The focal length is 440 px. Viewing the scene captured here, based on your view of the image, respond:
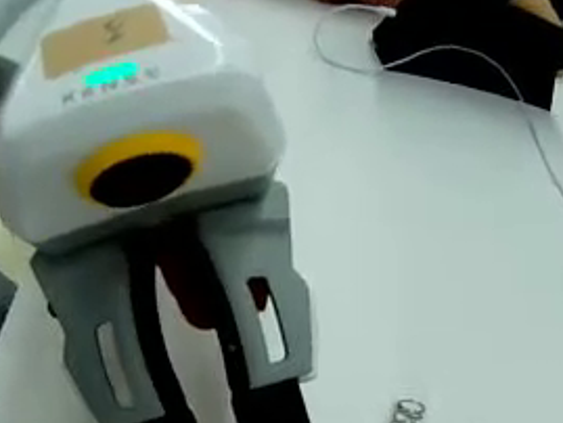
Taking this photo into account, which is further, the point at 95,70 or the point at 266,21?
the point at 266,21

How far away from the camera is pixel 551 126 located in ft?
1.465

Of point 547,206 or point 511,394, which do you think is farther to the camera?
point 547,206

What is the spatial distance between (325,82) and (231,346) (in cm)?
32.1

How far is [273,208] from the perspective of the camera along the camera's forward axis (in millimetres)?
139

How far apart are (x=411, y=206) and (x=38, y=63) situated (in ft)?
0.902

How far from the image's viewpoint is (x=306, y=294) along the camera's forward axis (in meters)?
0.135

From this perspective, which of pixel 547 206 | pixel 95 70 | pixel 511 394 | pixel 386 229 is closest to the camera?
pixel 95 70

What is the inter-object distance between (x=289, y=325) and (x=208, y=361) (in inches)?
4.06

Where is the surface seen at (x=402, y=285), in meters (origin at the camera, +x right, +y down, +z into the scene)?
(0.076, 0.044, 0.266)

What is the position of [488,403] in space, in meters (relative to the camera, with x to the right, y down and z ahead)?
(0.125, 0.105, 0.222)

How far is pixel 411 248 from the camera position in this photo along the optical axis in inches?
11.27

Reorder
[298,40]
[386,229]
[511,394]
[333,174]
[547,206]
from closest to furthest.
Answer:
[511,394]
[386,229]
[333,174]
[547,206]
[298,40]

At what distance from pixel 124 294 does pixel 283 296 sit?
4.9 centimetres

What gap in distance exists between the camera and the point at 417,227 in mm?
300

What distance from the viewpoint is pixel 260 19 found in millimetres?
480

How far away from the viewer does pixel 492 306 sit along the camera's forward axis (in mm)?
267

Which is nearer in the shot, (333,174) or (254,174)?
(254,174)

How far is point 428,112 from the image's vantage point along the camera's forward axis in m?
0.400

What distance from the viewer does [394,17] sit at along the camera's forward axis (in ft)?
1.343

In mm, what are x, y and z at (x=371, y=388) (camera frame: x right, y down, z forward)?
(49, 92, 219)

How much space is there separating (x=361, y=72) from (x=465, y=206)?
0.589 feet

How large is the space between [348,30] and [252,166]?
44.0cm
